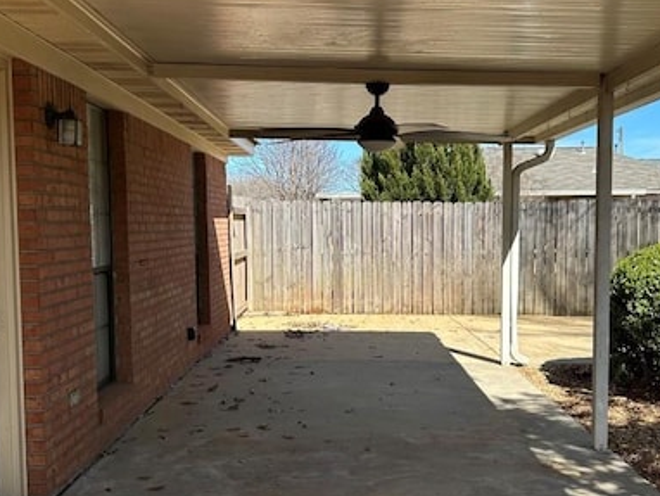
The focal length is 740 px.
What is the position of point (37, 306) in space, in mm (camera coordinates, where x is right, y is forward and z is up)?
(-1562, 3982, -317)

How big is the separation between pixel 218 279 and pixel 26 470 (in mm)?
5546

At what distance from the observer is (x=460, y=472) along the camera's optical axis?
4.54 metres

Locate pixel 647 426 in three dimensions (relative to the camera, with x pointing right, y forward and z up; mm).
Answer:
(2462, 5608, -1382)

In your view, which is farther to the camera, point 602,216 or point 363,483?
point 602,216

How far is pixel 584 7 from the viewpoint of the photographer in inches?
143

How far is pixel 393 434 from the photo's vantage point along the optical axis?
543cm

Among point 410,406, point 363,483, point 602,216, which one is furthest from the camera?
point 410,406

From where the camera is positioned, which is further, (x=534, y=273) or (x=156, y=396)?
(x=534, y=273)

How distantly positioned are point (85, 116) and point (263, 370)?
3.79 meters

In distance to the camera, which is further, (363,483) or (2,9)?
(363,483)

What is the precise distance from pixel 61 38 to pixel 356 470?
304 cm

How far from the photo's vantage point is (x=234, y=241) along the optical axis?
11.5 metres

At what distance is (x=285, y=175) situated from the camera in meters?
31.8

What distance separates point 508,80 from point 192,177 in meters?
4.37

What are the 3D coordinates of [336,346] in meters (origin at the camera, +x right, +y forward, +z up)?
(0.08, 9.53, -1.28)

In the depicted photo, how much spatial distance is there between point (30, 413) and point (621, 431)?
414 cm

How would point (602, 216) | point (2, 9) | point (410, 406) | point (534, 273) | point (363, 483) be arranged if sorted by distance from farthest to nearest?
point (534, 273) > point (410, 406) > point (602, 216) > point (363, 483) > point (2, 9)

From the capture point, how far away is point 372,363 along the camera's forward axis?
8.36m

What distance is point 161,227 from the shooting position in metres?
6.76

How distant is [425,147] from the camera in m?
17.1

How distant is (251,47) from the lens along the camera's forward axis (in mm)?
4523

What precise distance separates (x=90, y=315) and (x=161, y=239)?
1979mm
